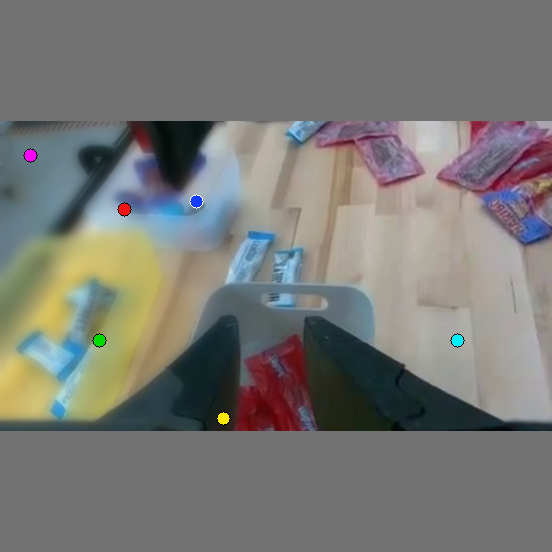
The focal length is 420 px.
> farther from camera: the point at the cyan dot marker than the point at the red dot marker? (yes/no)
no
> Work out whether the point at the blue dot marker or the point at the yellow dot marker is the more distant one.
the point at the blue dot marker
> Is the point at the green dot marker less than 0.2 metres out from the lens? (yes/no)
no
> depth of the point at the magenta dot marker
around 2.911 metres
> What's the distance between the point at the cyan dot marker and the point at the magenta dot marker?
around 3.360 metres
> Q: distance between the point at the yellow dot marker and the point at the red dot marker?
around 0.560 metres
